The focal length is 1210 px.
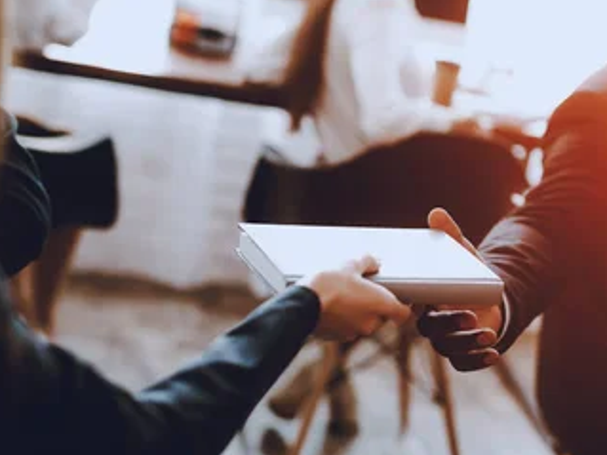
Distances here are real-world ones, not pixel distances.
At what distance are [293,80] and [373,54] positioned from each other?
212 millimetres

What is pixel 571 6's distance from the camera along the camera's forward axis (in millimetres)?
3688

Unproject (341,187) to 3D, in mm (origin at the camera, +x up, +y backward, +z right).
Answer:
(83, -2531, 80)

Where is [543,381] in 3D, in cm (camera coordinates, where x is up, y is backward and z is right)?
(-23, -177, 36)

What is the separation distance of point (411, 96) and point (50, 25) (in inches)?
35.6

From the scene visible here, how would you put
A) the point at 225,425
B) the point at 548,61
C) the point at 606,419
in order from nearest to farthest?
1. the point at 225,425
2. the point at 606,419
3. the point at 548,61

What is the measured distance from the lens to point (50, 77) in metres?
3.47

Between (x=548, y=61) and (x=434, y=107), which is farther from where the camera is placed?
(x=548, y=61)

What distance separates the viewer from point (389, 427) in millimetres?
2944

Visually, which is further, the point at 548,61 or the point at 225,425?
the point at 548,61

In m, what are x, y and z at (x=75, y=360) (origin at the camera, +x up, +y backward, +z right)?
(-0.10, -0.90, -0.17)

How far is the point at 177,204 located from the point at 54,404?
2.82m

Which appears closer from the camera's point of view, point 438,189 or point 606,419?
point 606,419

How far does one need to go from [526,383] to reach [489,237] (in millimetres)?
1850

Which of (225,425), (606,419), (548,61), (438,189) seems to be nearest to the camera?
(225,425)

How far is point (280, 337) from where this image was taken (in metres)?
1.05

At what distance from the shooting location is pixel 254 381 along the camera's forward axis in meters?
1.03

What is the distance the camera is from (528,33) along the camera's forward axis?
12.2 feet

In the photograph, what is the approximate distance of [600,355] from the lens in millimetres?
1648

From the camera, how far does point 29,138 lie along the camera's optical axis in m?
2.60

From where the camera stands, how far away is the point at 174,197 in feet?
12.0

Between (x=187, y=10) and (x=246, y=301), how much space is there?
958 mm

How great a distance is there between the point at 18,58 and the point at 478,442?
1.41 metres
